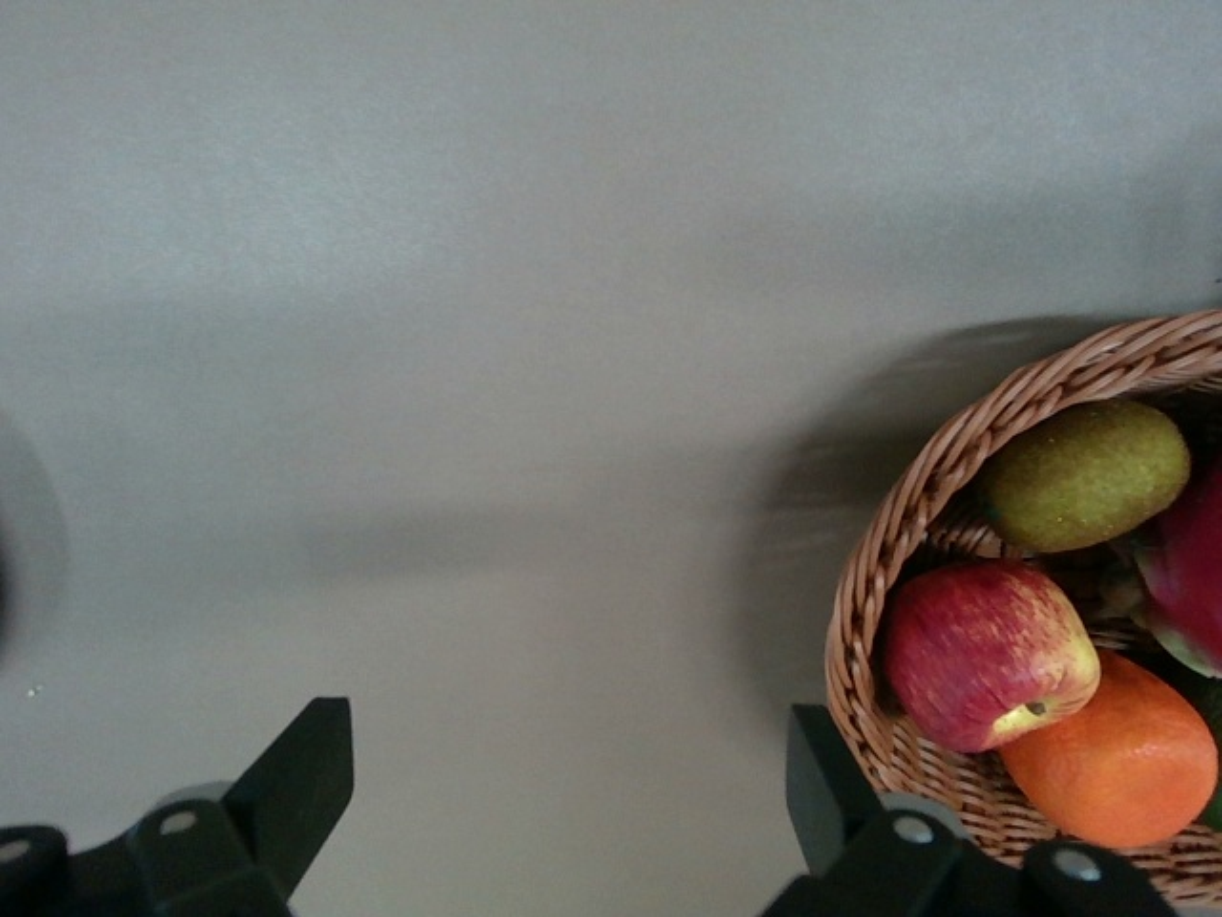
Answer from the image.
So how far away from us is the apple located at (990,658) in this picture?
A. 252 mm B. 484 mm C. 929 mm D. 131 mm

A.

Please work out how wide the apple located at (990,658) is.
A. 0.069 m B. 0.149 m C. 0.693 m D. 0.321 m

A.

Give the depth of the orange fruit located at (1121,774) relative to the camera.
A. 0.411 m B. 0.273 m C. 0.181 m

B.

